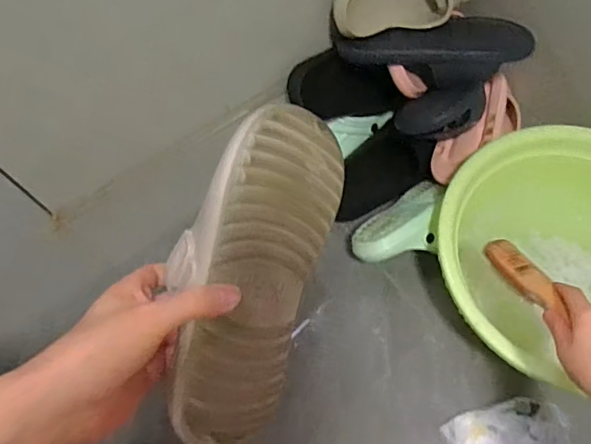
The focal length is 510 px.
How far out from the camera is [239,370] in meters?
0.358

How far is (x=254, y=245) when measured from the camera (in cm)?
37.1

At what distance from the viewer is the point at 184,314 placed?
1.061ft

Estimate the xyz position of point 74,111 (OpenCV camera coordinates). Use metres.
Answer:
(-0.241, -0.123, 0.601)

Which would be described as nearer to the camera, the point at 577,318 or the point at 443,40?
the point at 577,318

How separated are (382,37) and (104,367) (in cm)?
55.6

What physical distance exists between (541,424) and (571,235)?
267 millimetres

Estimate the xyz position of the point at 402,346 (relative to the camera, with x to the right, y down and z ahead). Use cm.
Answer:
(15.2, 17.6, 71.4)

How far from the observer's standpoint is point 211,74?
26.33 inches

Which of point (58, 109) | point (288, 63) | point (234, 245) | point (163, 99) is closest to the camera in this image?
point (234, 245)

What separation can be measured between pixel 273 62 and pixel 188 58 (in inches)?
4.89

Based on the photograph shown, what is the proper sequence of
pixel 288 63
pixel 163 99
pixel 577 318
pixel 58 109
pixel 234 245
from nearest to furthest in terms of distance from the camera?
pixel 234 245, pixel 577 318, pixel 58 109, pixel 163 99, pixel 288 63

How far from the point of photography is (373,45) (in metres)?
0.681

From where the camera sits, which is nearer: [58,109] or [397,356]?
[58,109]

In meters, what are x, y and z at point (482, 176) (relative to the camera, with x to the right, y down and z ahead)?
(0.263, -0.064, 0.691)

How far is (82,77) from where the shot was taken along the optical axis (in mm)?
585

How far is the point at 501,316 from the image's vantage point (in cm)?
67.7

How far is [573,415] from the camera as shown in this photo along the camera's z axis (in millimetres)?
633

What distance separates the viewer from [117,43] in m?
0.587

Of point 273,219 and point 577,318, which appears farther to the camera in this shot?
point 577,318

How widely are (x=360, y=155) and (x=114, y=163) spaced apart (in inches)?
13.86

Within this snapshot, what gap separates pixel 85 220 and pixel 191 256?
366 mm

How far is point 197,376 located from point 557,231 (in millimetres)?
585
